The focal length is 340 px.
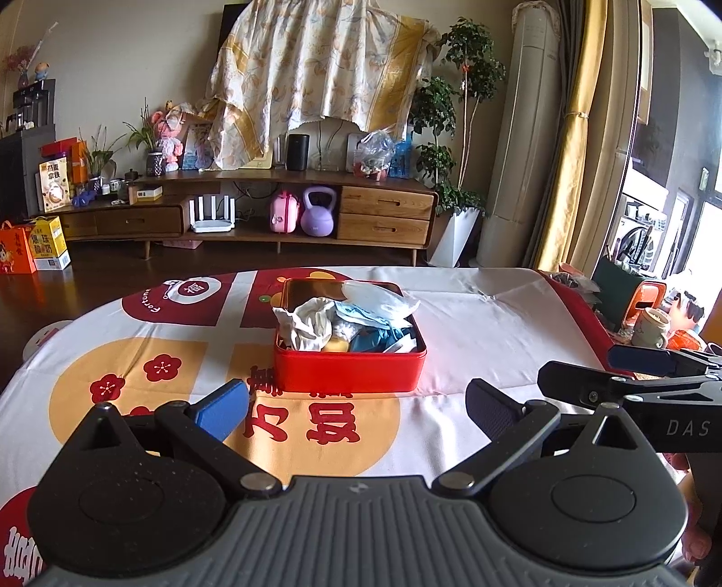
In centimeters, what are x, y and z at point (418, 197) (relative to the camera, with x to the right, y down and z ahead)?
(32.1, -54.2, 169.8)

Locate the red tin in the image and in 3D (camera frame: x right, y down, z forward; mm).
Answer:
(350,361), at (-8, 68, 373)

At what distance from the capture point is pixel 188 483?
0.053 metres

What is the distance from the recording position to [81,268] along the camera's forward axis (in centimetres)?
147.3

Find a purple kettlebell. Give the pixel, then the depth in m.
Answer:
(318, 212), 1.692 m

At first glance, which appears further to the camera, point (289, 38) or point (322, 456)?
point (289, 38)

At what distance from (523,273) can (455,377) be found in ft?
1.242

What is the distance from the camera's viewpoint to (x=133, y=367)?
14.65 inches

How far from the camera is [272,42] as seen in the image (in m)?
1.353

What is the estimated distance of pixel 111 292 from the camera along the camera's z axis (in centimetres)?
133.5

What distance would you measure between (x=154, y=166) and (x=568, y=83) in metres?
2.278

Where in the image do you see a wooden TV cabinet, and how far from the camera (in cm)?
(253, 212), 189.9 cm

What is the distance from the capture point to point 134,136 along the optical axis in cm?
149.8

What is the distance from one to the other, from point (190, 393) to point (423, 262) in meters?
1.782

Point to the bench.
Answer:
(474, 325)

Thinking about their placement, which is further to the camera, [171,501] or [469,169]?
[469,169]

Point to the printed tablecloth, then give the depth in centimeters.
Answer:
(136, 361), 38.2 centimeters

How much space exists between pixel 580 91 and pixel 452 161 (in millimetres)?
873

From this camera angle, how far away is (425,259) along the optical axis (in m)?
2.004

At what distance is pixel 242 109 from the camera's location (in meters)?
1.503

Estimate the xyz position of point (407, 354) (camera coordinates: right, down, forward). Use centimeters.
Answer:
(5.8, 6.2, 38.2)

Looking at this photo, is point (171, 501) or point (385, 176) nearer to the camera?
point (171, 501)
